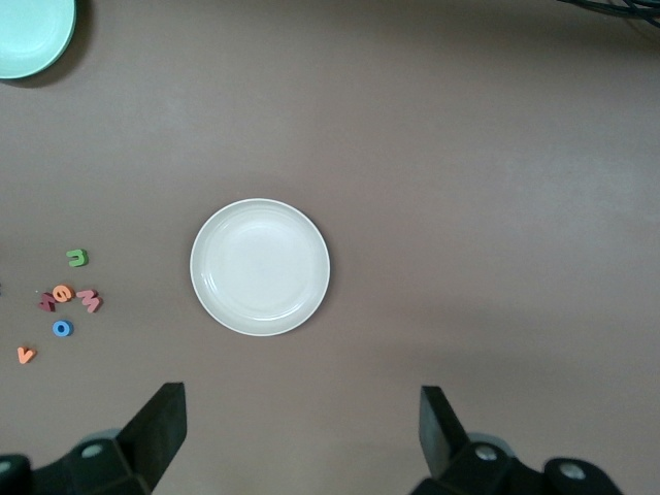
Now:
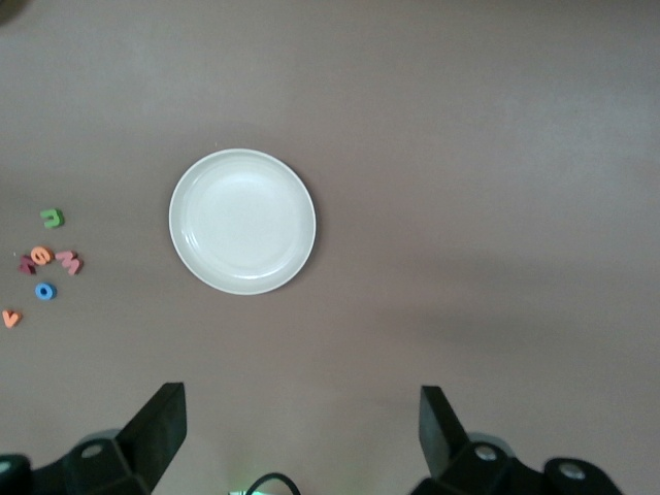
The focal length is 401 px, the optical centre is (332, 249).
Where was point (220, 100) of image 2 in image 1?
[244, 153]
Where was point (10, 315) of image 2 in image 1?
[25, 351]
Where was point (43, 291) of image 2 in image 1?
[61, 328]
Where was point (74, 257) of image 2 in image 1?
[94, 295]
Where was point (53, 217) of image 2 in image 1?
[78, 256]
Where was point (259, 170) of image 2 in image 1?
[278, 218]
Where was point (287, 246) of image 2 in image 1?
[301, 291]
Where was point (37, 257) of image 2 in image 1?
[59, 294]
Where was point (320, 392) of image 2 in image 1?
[327, 436]
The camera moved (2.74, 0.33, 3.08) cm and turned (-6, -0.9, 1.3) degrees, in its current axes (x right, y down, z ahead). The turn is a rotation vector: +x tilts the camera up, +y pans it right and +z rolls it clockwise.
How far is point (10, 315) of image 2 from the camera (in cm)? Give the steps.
Same point in image 1: (25, 351)
Lens distortion: small
Without the rotation = (25, 351) rotated by (6, 0.9, -1.3) degrees = (43, 313)
Parallax in x = 43 - 10 = 33 px
Pixels from centre = 43 - 332 = -289 px
Depth = (focal length * move right - pixels from centre * move ahead) / parallax = (401 * 2.74 - (-289) * 3.08) / 33 = (1098.74 - (-890.12)) / 33 = 1988.86 / 33 = 60.3 cm
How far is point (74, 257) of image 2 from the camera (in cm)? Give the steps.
Same point in image 1: (94, 295)
Lens distortion: small
Without the rotation = (94, 295) rotated by (6, 0.9, -1.3) degrees = (105, 258)
Parallax in x = 105 - 74 = 31 px
Pixels from centre = 105 - 332 = -227 px
Depth = (focal length * move right - pixels from centre * move ahead) / parallax = (401 * 2.74 - (-227) * 3.08) / 31 = (1098.74 - (-699.16)) / 31 = 1797.9 / 31 = 58.0 cm
